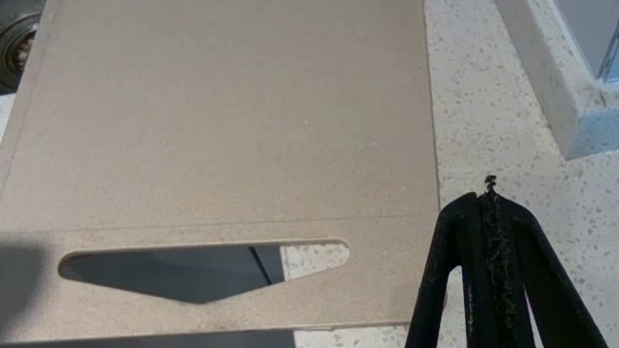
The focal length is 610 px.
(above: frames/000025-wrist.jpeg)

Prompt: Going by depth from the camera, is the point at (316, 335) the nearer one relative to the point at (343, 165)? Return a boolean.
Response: True

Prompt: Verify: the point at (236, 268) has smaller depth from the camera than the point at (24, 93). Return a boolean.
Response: True

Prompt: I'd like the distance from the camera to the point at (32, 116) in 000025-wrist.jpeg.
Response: Looking through the camera, the point at (32, 116) in 000025-wrist.jpeg is about 41.4 centimeters away.

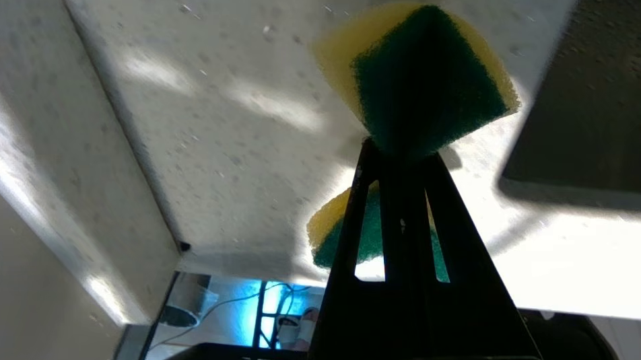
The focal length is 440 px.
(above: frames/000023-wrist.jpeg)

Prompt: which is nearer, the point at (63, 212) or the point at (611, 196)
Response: Comparing how far the point at (63, 212) and the point at (611, 196) are from the camera, the nearer is the point at (63, 212).

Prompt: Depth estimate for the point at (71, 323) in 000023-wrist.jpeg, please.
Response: In camera coordinates, the point at (71, 323) in 000023-wrist.jpeg has a depth of 19.7 centimeters.

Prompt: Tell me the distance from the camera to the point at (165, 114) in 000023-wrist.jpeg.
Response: The scene depth at the point at (165, 114) in 000023-wrist.jpeg is 17.6 centimeters.

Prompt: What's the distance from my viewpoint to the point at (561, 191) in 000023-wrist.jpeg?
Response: Relative to the camera, the point at (561, 191) in 000023-wrist.jpeg sits at a depth of 19.2 centimeters.

